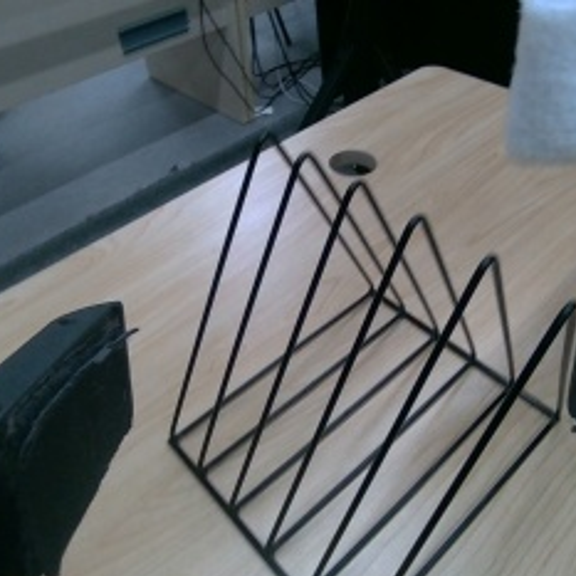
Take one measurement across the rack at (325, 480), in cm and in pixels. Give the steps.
Real size ≈ 23.5 cm
Opposite edges: (204, 315), (502, 486)
Size in pixels = √((502 - 204)² + (486 - 315)²) = 344 px
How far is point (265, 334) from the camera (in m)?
0.398
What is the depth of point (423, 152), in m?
0.559
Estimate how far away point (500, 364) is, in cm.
37.3
